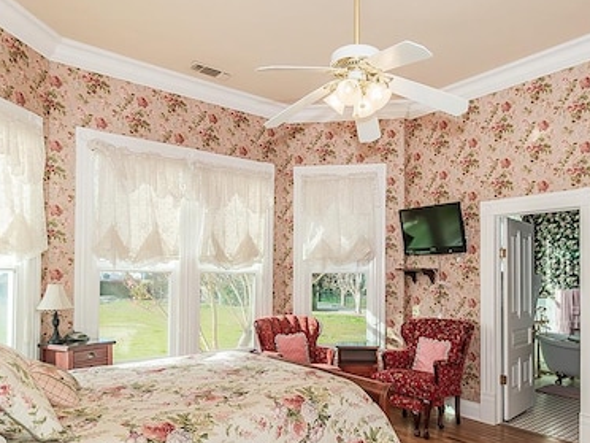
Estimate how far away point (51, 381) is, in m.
2.218
